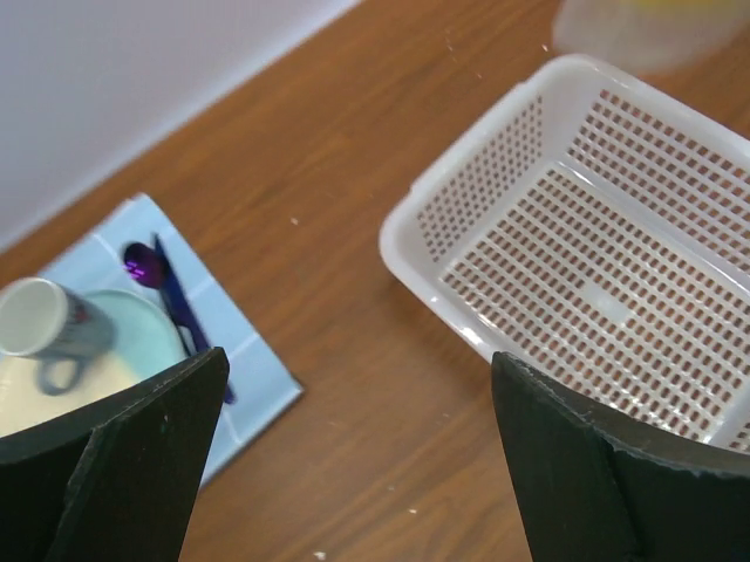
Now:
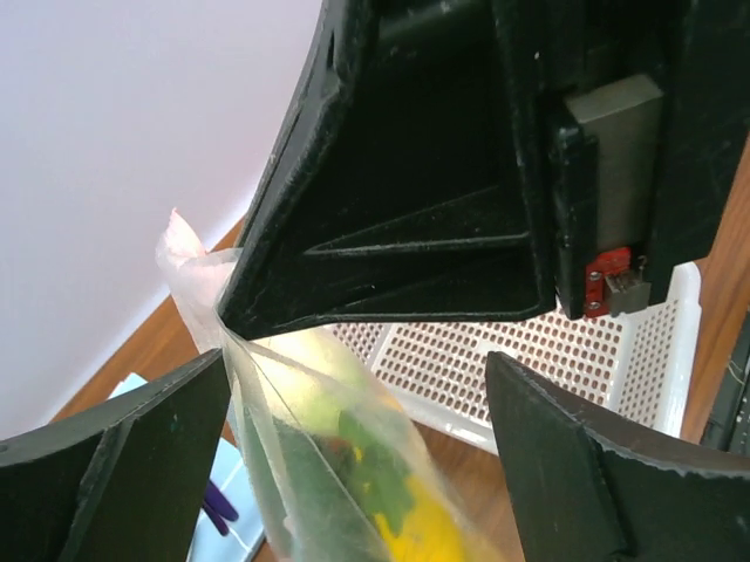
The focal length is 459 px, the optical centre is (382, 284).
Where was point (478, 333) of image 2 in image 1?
[579, 277]
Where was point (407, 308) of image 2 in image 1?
moved
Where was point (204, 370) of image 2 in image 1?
on the gripper
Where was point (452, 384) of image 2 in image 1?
[527, 331]
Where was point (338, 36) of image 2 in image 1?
moved
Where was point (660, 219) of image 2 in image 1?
moved
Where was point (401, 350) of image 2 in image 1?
[475, 268]
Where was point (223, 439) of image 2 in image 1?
[235, 307]
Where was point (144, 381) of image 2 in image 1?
[157, 207]
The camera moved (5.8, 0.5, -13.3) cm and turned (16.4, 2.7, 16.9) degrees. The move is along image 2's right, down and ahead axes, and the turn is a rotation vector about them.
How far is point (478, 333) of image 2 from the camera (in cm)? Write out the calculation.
In image 1: (579, 277)
Lens distortion: small
Corrected for the turn = (579, 277) rotated by (-16.4, -2.7, -16.9) degrees = (566, 353)
Parallax in x = 566 - 478 = 88 px
Pixels from centre = 566 - 382 = 184 px
Depth = (focal length * move right - pixels from centre * move ahead) / parallax = (459 * 5.8 - 184 * (-13.3)) / 88 = (2662.2 - (-2447.2)) / 88 = 5109.4 / 88 = 58.1 cm
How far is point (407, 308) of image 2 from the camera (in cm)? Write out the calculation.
In image 1: it moved, so can't triangulate
Depth ≈ 11.2 cm
